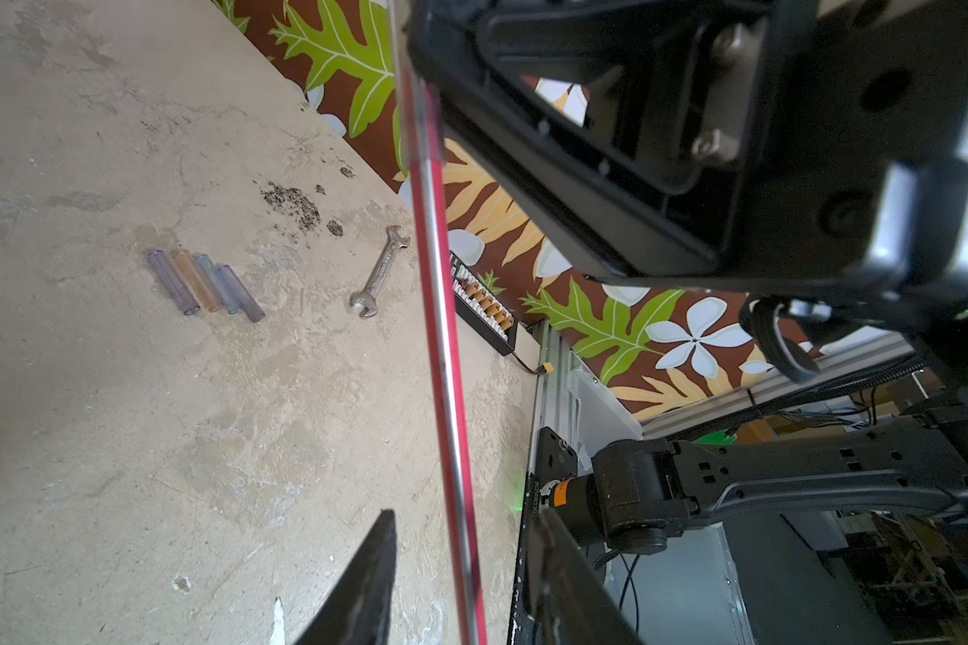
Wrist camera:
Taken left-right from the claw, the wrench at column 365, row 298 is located 10.2 centimeters left.
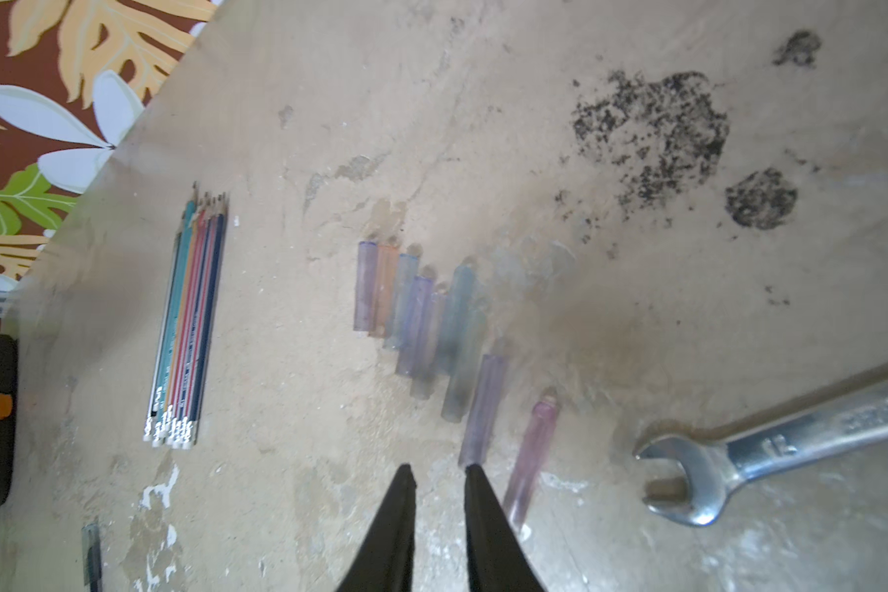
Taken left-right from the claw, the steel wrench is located 10.2 centimeters right.
